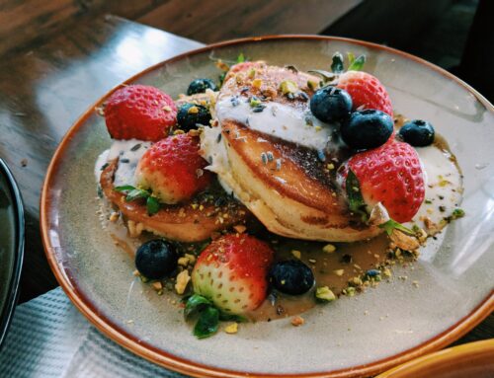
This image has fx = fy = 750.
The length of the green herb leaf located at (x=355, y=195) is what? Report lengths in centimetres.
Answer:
1.8 centimeters
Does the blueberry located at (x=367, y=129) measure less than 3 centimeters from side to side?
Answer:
yes
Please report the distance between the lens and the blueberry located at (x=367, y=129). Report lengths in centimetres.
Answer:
25.6 centimeters
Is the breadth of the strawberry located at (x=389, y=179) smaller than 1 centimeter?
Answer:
no
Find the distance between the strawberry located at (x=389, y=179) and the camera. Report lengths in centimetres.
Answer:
24.7 centimeters
